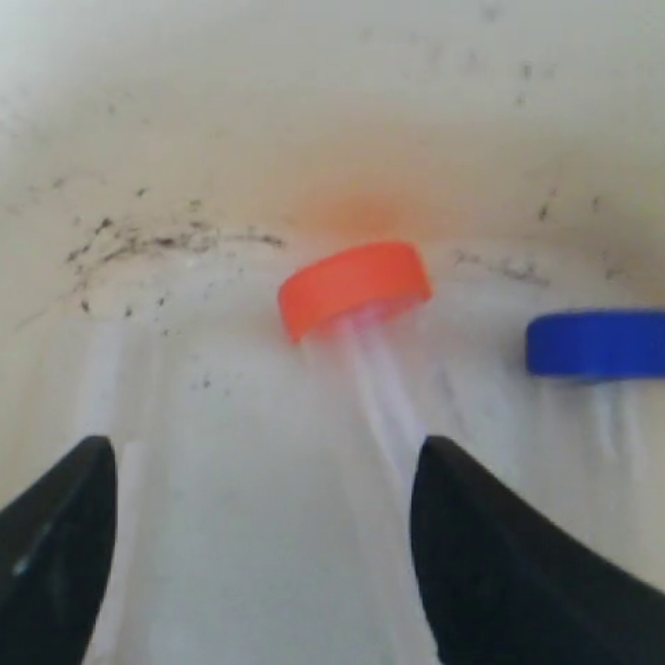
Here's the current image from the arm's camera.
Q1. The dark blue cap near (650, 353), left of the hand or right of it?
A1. Compared with the jaws, the dark blue cap near (650, 353) is off to the right.

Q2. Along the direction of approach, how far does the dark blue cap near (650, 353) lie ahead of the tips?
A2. Moving straight along its axis, the tool tip reaches the level of the dark blue cap near (650, 353) after 27 mm.

